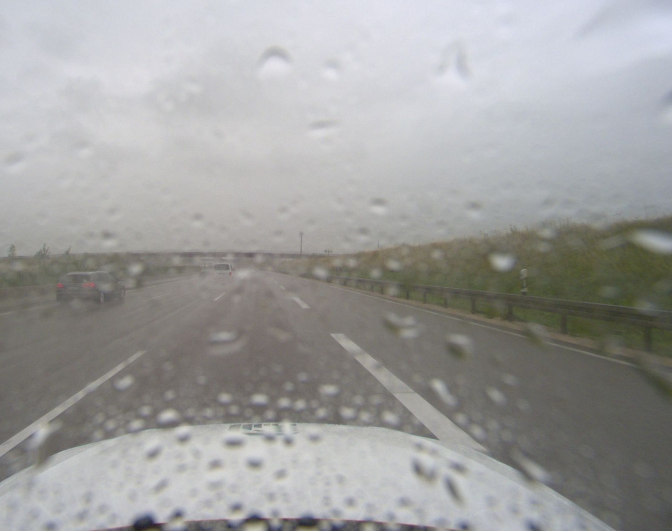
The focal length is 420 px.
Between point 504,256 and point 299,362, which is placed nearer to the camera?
point 299,362

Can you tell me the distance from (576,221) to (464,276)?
547 centimetres

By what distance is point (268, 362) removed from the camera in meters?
6.55

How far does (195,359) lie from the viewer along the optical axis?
6.55 meters

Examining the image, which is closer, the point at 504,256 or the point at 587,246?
the point at 587,246

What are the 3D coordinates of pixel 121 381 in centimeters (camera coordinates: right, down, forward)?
(-291, 156, 519)

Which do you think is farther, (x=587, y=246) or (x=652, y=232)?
(x=587, y=246)

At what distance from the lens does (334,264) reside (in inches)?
2413

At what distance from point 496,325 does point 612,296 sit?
5.21 meters

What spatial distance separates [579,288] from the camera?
52.0ft

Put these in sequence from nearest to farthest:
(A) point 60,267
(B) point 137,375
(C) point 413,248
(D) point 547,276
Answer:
1. (B) point 137,375
2. (D) point 547,276
3. (A) point 60,267
4. (C) point 413,248

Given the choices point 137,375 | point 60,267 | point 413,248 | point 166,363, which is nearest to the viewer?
point 137,375

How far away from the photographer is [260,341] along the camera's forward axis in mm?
8387

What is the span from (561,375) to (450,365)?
1.36m

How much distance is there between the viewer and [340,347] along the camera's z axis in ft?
25.6

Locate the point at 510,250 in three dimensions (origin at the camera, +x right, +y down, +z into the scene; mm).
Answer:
(8616, -775, 23617)

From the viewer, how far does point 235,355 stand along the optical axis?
7015 millimetres

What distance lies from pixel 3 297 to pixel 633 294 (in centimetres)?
2184

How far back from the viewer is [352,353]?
7.43m

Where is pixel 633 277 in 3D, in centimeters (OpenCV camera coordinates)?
(867, 36, 1455)

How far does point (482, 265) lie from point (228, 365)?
65.6ft

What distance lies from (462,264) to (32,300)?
22369mm

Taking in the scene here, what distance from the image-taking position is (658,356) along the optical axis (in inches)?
309
